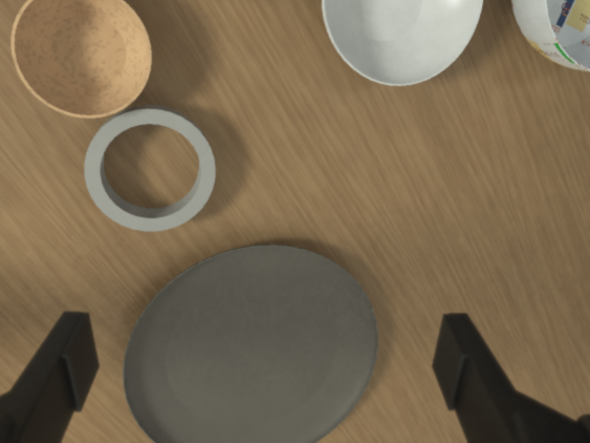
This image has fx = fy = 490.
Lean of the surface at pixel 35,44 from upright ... 33°
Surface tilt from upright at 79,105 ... 24°
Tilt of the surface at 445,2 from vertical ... 51°
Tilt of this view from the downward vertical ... 26°
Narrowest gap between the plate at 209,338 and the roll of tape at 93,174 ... 4.0 centimeters
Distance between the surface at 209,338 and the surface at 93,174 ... 19.1 centimeters
